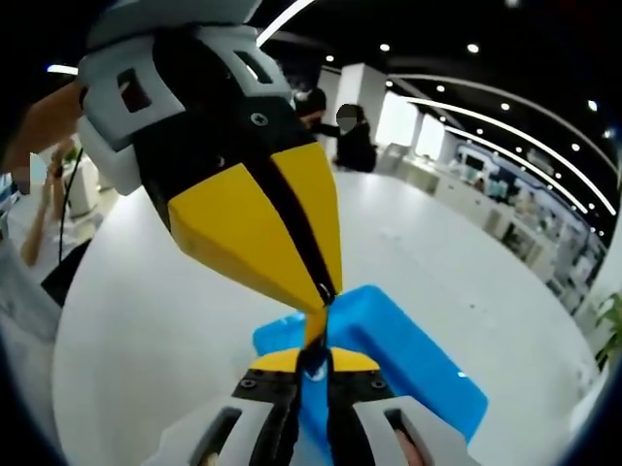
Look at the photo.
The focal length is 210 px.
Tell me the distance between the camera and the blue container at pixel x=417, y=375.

approximately 15.0 centimetres

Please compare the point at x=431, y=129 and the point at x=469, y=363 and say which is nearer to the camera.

the point at x=469, y=363

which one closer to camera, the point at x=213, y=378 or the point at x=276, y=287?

the point at x=276, y=287

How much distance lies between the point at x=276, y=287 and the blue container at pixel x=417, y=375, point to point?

approximately 18.1 centimetres

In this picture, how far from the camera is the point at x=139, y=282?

approximately 19.9 centimetres

